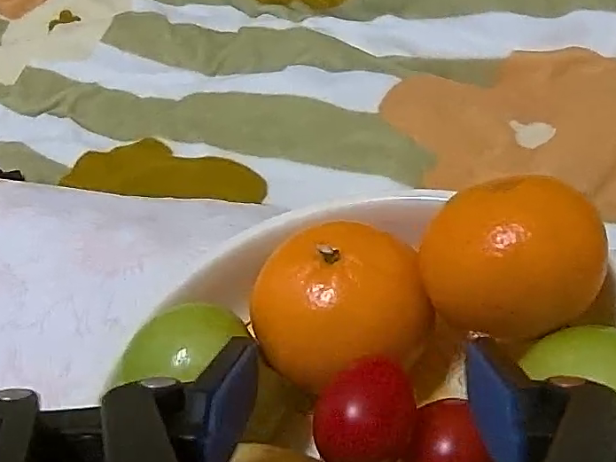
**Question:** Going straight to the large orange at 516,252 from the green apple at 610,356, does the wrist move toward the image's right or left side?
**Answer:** Left

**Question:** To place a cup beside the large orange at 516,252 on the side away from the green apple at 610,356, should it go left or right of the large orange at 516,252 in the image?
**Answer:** Left

